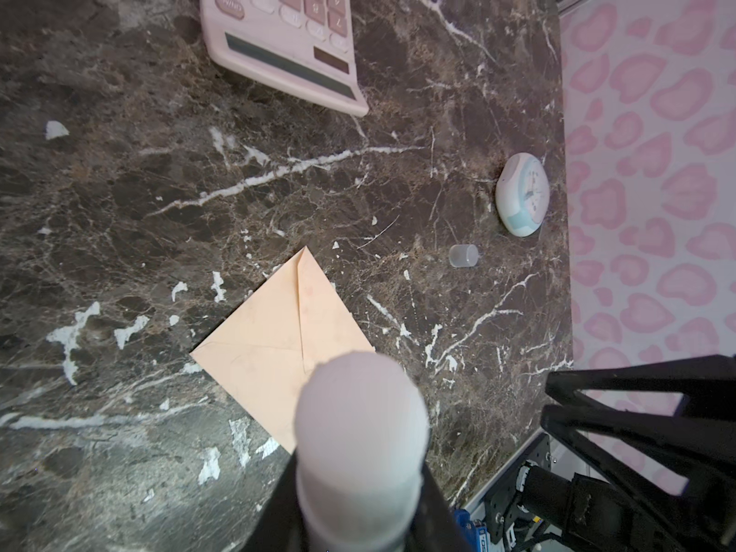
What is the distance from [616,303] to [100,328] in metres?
0.81

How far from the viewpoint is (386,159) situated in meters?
0.32

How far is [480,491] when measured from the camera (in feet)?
1.43

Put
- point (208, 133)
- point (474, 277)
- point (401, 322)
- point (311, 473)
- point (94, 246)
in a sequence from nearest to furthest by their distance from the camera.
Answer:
point (311, 473)
point (94, 246)
point (208, 133)
point (401, 322)
point (474, 277)

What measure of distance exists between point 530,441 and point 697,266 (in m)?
0.40

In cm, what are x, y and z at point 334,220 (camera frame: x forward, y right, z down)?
(27.5, -3.1, -4.6)

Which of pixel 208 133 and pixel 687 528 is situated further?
pixel 208 133

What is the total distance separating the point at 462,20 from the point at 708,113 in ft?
1.47

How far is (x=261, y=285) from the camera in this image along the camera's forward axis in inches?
9.23

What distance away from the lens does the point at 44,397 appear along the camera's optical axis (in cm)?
15.8

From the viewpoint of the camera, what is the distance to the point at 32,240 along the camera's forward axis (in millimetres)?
155

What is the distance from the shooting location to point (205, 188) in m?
0.21

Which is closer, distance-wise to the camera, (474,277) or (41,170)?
(41,170)

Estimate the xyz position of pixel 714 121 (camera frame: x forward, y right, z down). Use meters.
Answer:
(0.520, 0.551, -0.230)

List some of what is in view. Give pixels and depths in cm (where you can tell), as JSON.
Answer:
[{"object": "small clock", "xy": [521, 193], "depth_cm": 42.5}, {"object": "uncapped glue stick", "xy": [359, 430]}]

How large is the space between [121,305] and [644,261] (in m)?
0.80

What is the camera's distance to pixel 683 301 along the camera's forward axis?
0.58 m

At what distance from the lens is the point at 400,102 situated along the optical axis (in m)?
0.33
